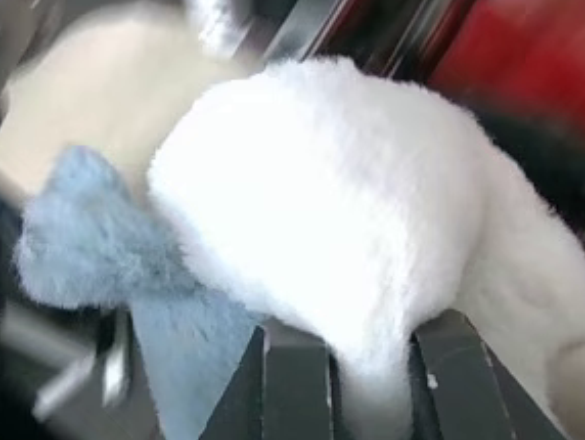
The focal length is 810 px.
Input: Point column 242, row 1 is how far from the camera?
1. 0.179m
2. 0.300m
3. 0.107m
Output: 1.
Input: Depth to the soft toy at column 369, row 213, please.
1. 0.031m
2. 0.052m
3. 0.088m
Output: 3.
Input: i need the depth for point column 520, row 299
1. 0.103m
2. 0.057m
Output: 1.
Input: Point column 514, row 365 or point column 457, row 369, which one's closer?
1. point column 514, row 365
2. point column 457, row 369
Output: 2.
